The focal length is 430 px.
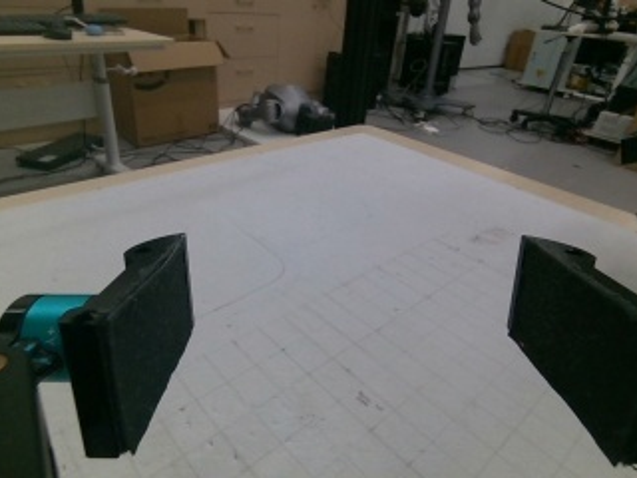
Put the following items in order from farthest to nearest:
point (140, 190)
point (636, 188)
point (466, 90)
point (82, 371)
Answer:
1. point (466, 90)
2. point (636, 188)
3. point (140, 190)
4. point (82, 371)

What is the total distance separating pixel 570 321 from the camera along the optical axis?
0.081 meters

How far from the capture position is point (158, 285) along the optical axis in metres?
0.082

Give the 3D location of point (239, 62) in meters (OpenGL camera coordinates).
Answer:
(-0.536, 1.198, -2.919)

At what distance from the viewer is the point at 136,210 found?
0.399m

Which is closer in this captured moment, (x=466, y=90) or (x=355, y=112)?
(x=355, y=112)

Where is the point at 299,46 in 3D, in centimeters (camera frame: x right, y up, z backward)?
(-14.2, 142.6, -319.5)

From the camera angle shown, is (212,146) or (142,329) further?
(212,146)

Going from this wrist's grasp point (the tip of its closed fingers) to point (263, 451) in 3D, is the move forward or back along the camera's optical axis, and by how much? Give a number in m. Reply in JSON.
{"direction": "forward", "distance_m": 0.091}

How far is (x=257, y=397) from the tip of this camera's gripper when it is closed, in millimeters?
146

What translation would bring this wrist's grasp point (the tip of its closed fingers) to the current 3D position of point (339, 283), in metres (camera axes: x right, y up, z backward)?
(0.008, -0.026, -0.212)

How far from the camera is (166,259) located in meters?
0.087

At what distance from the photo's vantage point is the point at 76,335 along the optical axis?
62mm

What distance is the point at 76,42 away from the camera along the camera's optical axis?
128.0 cm

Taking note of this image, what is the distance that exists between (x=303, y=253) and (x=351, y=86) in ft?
4.033

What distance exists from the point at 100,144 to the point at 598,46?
13.278ft

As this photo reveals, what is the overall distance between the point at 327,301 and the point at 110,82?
241.9 cm

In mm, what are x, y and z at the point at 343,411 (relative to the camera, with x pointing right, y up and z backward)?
(13, -91, -229)

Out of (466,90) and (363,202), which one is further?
(466,90)

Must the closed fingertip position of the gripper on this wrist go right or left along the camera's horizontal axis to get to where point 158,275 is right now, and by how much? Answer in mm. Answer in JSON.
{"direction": "left", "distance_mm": 38}

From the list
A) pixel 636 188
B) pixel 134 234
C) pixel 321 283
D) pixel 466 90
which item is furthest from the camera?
pixel 466 90

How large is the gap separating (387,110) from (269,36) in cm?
107.7

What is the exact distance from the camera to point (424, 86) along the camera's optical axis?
375.6 centimetres

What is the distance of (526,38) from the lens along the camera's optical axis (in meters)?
4.899

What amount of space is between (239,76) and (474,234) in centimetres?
286.2

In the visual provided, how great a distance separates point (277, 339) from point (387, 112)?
3.380 metres

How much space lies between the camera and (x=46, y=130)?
2185 mm
